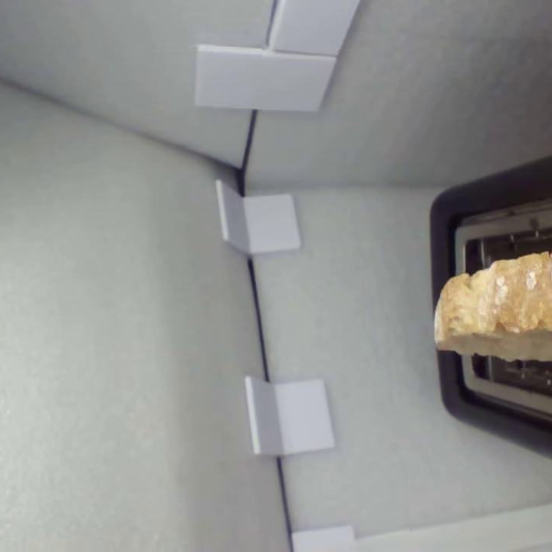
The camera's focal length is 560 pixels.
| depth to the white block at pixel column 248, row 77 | 51.5 centimetres |
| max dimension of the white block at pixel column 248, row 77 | 12.2 centimetres |
